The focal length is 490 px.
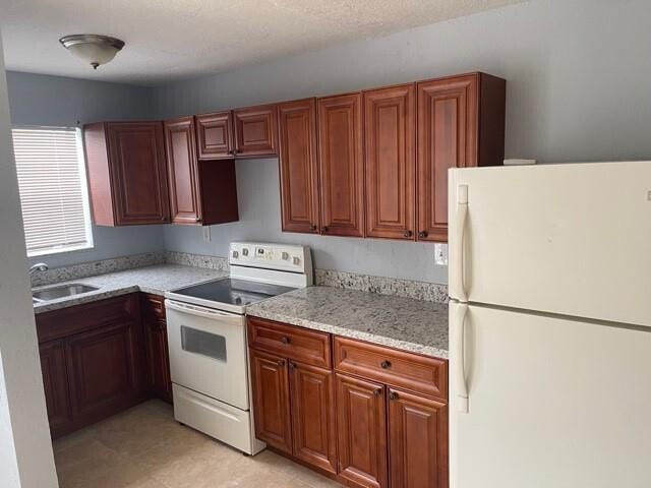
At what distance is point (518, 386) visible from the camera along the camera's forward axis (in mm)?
1720

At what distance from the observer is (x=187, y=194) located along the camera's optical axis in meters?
3.49

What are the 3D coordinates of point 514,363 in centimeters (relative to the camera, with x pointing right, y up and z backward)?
(67, -42, -171)

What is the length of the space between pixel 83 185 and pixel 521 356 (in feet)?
11.0

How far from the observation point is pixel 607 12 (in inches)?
81.2

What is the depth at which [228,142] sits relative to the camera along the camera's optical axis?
3145 mm

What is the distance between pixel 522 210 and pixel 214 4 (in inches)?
60.9

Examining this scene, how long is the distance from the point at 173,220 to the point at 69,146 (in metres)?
0.96

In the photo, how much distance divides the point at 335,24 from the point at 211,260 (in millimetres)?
2139

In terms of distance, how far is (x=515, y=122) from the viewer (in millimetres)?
2348

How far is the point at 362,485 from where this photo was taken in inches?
95.0

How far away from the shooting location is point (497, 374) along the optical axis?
176cm

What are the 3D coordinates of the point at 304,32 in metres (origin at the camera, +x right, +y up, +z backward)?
(-0.11, 1.12, -2.57)

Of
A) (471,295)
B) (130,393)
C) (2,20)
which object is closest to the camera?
(471,295)

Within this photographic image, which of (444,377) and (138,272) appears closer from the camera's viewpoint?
(444,377)

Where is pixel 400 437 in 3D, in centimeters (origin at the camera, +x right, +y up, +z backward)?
(35, -89, -224)

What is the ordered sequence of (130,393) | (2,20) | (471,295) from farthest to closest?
(130,393) > (2,20) > (471,295)

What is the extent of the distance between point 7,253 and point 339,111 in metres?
1.73

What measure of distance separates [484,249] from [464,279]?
0.13 meters

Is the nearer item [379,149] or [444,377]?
[444,377]

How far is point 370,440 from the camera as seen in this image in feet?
7.71

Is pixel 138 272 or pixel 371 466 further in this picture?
pixel 138 272

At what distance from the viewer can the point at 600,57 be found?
6.88 feet
